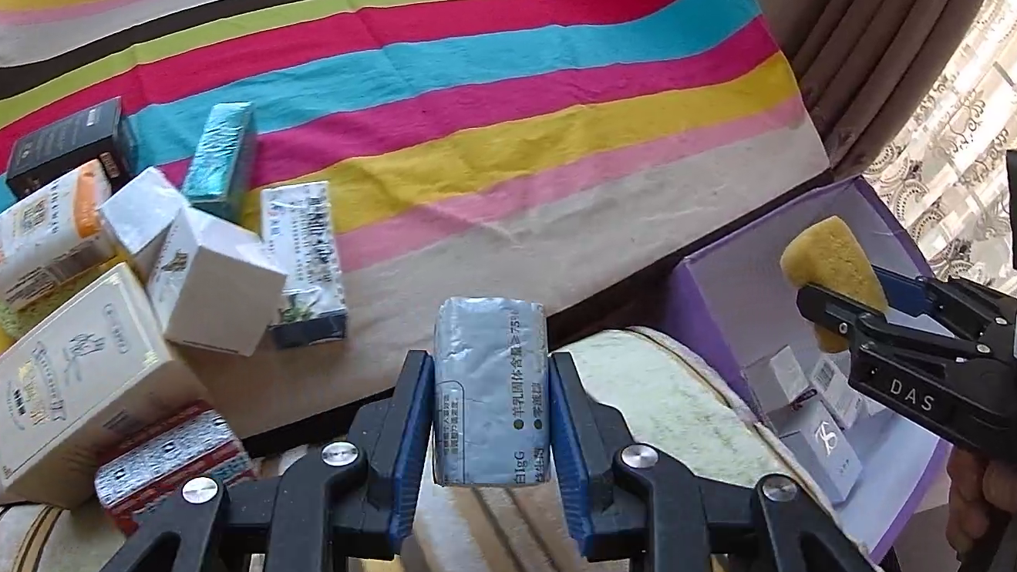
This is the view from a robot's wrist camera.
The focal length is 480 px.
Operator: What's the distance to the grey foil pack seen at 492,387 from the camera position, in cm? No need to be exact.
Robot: roughly 10 centimeters
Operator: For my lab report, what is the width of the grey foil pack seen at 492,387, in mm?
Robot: roughly 25 millimeters
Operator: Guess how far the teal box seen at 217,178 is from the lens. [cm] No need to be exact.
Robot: roughly 20 centimeters
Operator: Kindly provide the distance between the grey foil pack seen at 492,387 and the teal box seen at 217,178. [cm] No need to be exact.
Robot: roughly 17 centimeters
